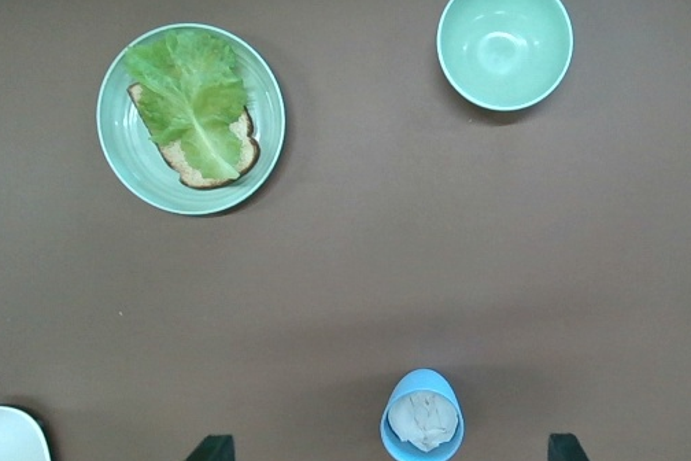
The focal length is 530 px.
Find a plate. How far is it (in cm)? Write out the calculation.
Position in the image: (135, 157)
Opposite edges: (98, 119), (284, 119)
Size in pixels = 284 - 98 = 186 px
Real size ≈ 20.0 cm
Depth = focal length * real size / size in pixels = 530 * 20.0 / 186 = 57.0 cm
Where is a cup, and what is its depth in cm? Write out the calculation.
Position in the image: (420, 379)
Opposite edges: (390, 454), (453, 391)
Size in pixels = sqrt((453 - 390)^2 + (454 - 391)^2) = 89 px
Real size ≈ 8.5 cm
Depth = focal length * real size / size in pixels = 530 * 8.5 / 89 = 50.6 cm
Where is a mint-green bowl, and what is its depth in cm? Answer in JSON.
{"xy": [506, 40], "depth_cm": 56.1}
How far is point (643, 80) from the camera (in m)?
0.576
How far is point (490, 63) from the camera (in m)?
0.564
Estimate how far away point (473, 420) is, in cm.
60.5
